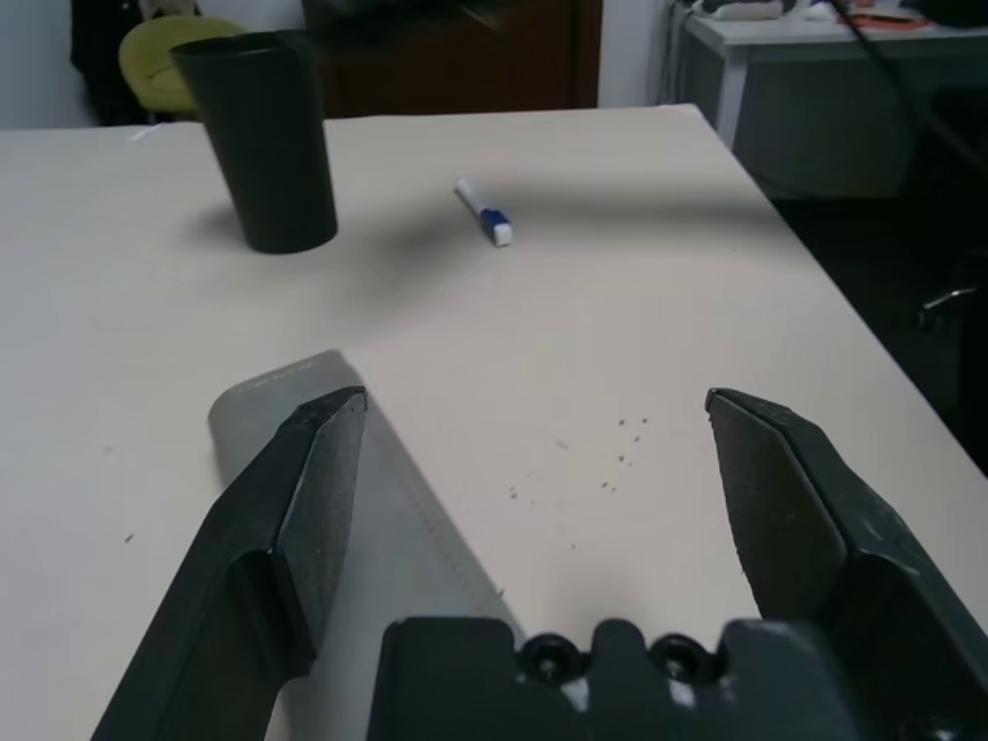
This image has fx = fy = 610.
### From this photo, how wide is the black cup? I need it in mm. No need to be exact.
71 mm

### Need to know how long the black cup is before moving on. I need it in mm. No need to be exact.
150 mm

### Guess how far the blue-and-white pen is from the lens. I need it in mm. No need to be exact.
397 mm

